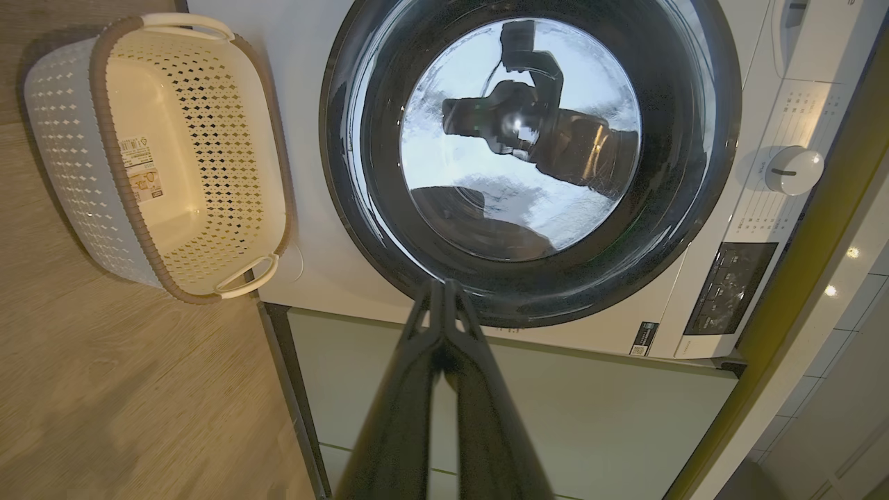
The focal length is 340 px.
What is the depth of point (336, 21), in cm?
40.8
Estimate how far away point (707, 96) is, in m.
0.34
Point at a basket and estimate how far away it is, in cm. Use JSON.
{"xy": [153, 103], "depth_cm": 43.7}
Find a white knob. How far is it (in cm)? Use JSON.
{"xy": [794, 171], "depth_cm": 35.7}
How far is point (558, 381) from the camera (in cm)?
55.4
